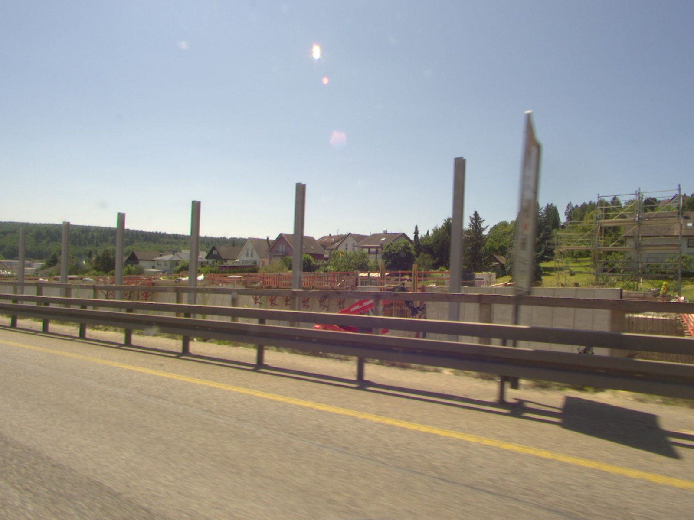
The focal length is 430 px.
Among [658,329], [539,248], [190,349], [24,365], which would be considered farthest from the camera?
[658,329]

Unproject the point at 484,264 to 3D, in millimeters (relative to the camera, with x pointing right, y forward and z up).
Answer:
(18490, 56444, -658)

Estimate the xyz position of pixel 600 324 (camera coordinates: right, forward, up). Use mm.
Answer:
(15740, 25685, -3870)

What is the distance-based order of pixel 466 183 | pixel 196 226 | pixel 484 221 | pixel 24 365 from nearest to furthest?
pixel 24 365 < pixel 466 183 < pixel 196 226 < pixel 484 221

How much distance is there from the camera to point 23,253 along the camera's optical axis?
24325 mm

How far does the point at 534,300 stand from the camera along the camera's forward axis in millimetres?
6319

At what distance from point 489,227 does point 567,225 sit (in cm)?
2076

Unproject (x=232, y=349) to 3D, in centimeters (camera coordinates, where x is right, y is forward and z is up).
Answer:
(-230, 868, -173)

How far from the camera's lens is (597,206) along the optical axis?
3244cm

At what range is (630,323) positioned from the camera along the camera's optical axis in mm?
5683

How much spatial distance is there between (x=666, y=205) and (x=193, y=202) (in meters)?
32.4

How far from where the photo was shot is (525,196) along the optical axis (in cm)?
466

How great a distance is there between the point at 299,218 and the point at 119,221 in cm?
1009

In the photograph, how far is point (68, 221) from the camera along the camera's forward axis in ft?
70.7

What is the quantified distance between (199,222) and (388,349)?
11.1 metres

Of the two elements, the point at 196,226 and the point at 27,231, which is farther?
the point at 27,231

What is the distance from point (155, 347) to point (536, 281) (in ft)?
24.1

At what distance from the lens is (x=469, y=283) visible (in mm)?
31505

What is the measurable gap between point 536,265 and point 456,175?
487 centimetres

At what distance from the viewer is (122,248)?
18746 mm

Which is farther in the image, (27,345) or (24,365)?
(27,345)

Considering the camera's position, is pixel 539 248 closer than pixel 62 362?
Yes

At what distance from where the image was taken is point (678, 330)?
26713 mm
